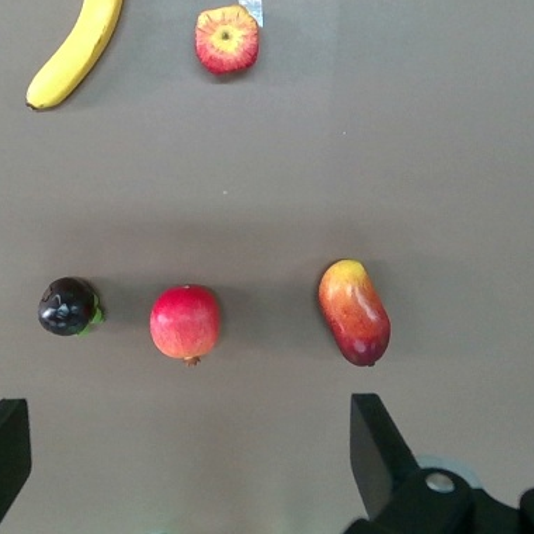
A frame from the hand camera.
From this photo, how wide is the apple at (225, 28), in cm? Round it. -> 6 centimetres.
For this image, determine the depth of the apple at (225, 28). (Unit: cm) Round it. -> 51 centimetres.
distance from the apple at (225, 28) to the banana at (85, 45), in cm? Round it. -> 14 centimetres.
